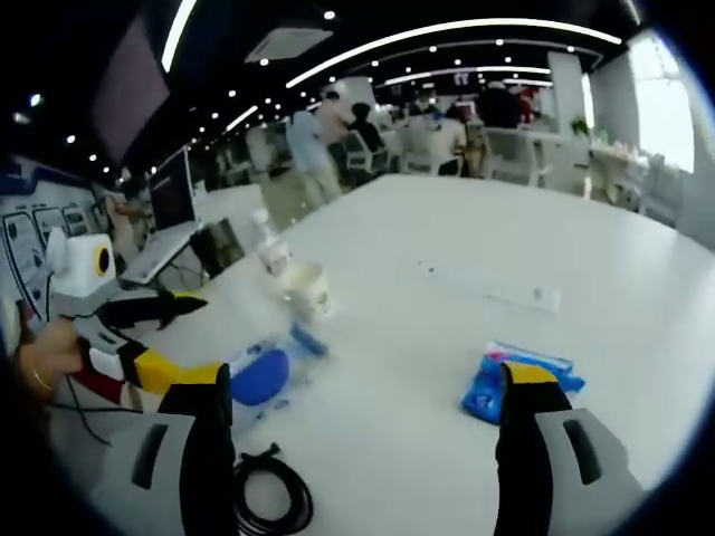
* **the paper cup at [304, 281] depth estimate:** 14in
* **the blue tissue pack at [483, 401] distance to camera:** 8in
